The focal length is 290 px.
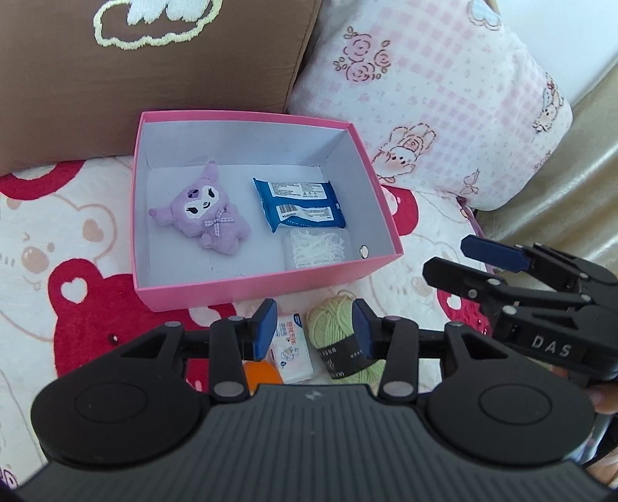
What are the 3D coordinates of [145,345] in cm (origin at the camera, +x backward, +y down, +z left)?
(-7.7, 3.5, 5.3)

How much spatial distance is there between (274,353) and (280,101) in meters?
0.322

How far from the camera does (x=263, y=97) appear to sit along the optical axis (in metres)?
0.340

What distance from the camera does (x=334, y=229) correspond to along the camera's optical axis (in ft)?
1.350

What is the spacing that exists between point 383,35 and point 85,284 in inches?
18.99

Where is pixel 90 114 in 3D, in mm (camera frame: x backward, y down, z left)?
(-257, -154, 276)

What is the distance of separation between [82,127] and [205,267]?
25.5 cm

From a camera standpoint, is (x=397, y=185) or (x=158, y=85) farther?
(x=397, y=185)

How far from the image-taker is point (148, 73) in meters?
0.251

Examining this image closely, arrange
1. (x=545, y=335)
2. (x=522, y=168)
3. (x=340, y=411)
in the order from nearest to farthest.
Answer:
1. (x=340, y=411)
2. (x=545, y=335)
3. (x=522, y=168)

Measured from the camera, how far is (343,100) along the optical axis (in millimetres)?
375

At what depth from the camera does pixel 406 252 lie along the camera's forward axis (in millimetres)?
472

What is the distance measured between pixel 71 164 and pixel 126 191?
4.46 inches

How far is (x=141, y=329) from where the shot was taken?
0.274 meters

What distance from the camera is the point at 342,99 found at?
37.3 centimetres

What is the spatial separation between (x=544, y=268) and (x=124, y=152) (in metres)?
0.494

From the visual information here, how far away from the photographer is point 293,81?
35.2 centimetres

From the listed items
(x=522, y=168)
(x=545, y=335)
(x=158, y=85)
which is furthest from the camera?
(x=522, y=168)

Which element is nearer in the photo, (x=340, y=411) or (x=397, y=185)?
(x=340, y=411)

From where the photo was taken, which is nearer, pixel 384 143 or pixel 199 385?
pixel 199 385

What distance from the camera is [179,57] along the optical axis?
0.826 ft

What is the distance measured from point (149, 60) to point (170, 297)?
25.9 cm

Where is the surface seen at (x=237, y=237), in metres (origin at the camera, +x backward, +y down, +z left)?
(-0.349, 0.000, 0.091)
